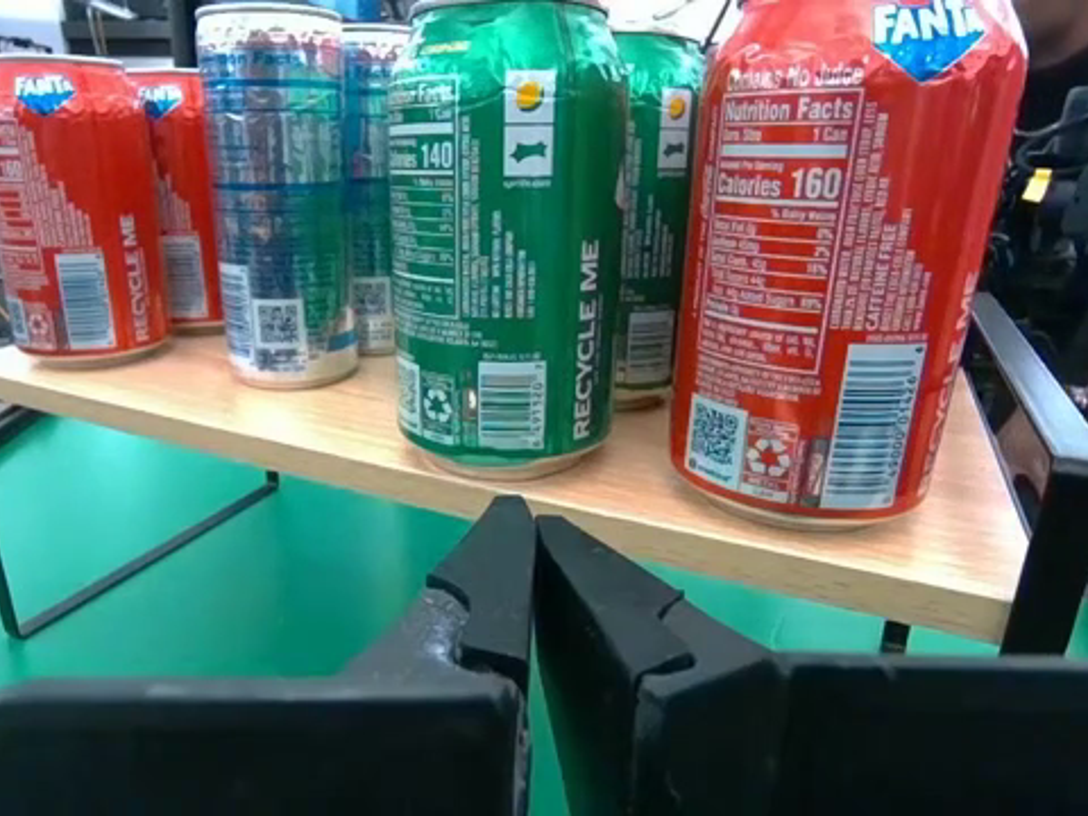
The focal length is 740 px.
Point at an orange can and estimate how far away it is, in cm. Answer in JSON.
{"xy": [168, 87], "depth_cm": 33.4}
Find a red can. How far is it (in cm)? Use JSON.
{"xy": [864, 89], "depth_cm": 14.2}
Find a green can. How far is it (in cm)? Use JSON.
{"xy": [663, 57], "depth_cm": 23.0}
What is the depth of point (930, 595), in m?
0.165
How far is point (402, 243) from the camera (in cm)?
20.0
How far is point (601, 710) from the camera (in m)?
0.072
